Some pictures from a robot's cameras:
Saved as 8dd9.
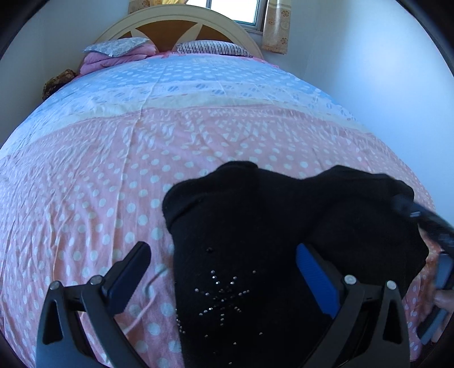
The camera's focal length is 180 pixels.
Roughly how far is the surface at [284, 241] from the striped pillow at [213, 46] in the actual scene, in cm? 151.8
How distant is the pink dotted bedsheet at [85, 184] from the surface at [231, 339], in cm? 21.6
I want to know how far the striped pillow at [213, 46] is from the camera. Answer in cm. 102.9
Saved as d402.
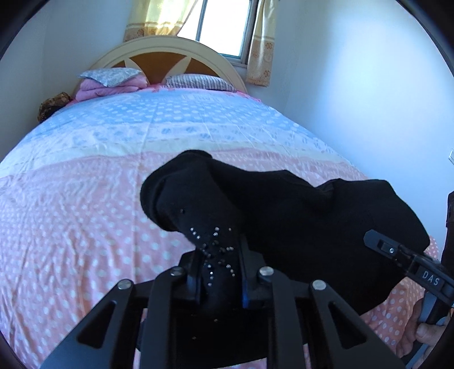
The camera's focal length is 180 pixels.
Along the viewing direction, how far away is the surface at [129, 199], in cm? 24.3
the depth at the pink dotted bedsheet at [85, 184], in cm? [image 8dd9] 16.3
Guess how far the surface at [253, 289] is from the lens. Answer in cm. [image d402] 6.5
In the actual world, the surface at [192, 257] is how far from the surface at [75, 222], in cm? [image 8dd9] 13.5
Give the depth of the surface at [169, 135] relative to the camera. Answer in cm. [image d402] 44.5
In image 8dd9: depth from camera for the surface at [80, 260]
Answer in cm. 10.6
